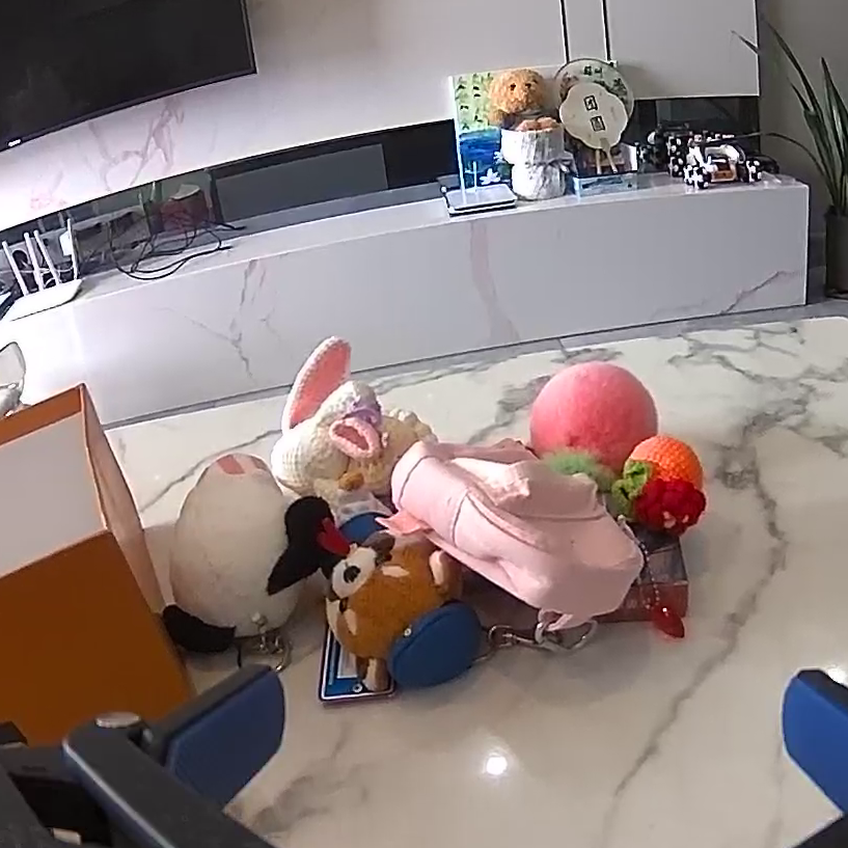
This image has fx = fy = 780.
Prompt: Work out how long the pink pouch at (529, 527) is.
Response: Maybe 0.123m.

Prompt: how wide is the pink fluffy ball at (593, 406), more than 0.2m? True or false?
Response: false

Prompt: Estimate the camera's range to the orange crochet fruit at (674, 458).
Response: Its depth is about 0.397m.

Prompt: width of the pink pouch at (529, 527)?
Response: That'd be about 0.055m.

Prompt: How far would I have to move to get from the orange crochet fruit at (674, 458) to the pink fluffy ball at (593, 406) in a straight line?
Response: approx 0.069m

